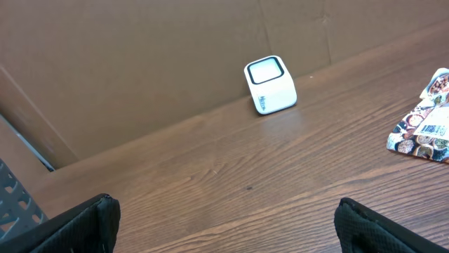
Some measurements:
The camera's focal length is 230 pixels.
Is the white label sticker at column 433, row 126 to the gripper's left or to its right?
=> Right
After going 0.092 m forward, am I still short of the white label sticker at column 433, row 126? Reply YES or NO.
=> YES
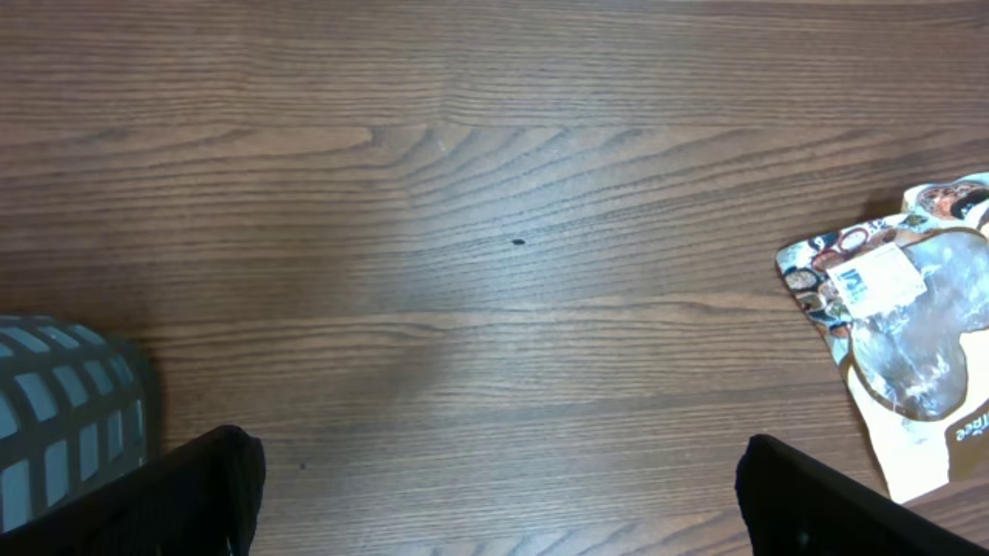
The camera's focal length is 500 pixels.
Is the white label sticker at column 876, row 280 to the gripper's left or to its right?
=> Right
After going 0.61 m forward, am I still short of the white label sticker at column 876, row 280? Reply YES or NO.
=> NO
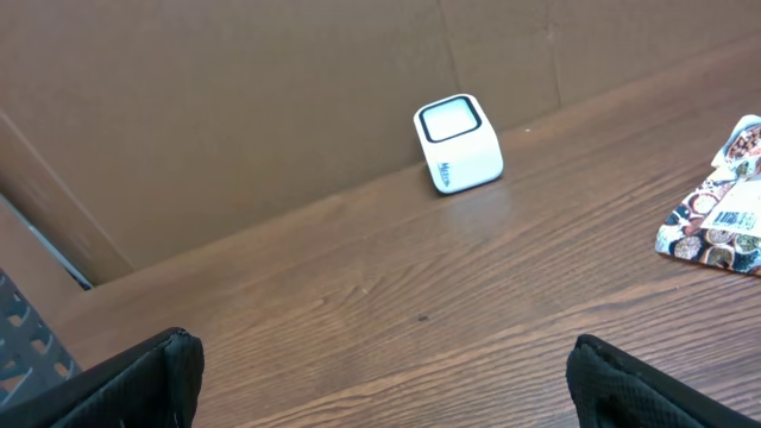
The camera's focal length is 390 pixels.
Is the white label sticker at column 735, row 213 to the gripper's left or to its right?
=> Right
After going 0.42 m forward, am I still short of the white label sticker at column 735, row 213? Reply YES or NO.
=> NO
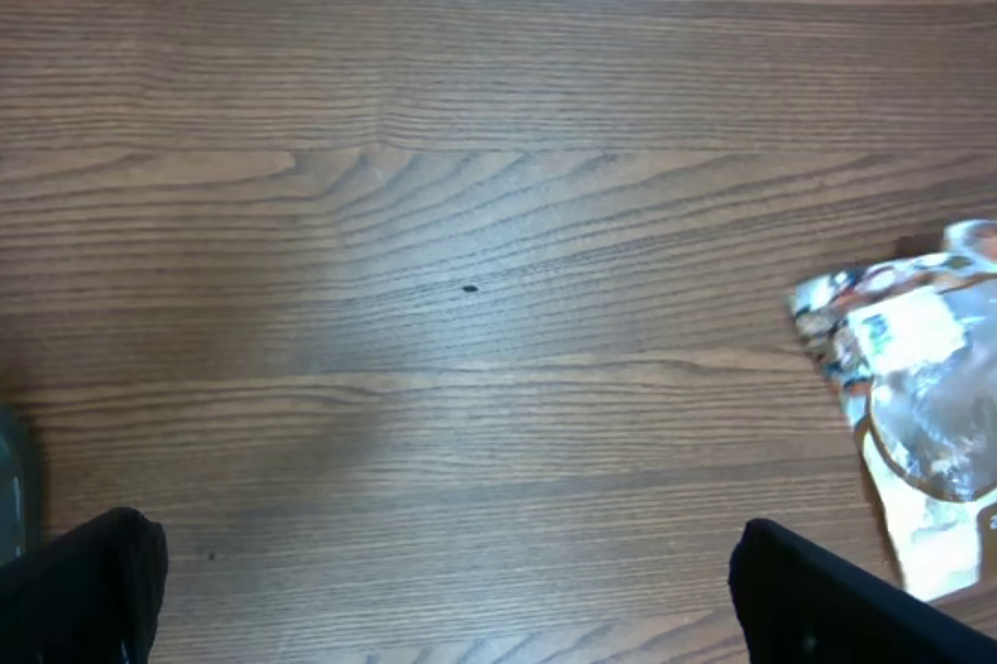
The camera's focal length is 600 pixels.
Is the white label sticker at column 907, row 331 to the gripper's left or to its right?
=> Right
After going 0.51 m forward, am I still short of the white label sticker at column 907, row 331? Reply YES or NO.
=> NO
